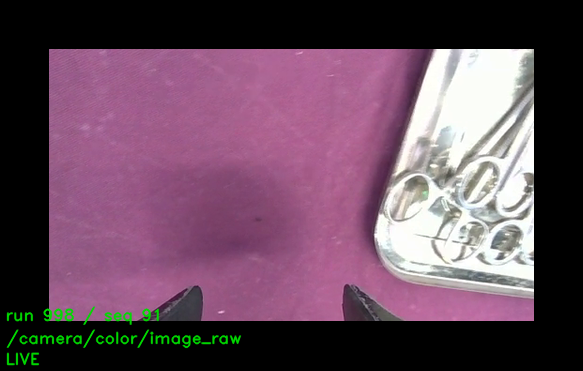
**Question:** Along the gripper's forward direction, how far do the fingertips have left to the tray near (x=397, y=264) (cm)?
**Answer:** 3.4 cm.

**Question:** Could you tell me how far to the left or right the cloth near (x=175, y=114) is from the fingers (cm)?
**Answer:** Left: 4.0 cm.

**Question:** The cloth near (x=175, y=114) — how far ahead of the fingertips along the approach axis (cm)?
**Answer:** 5.5 cm.

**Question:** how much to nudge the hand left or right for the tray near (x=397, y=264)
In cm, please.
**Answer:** Right: 6.4 cm.

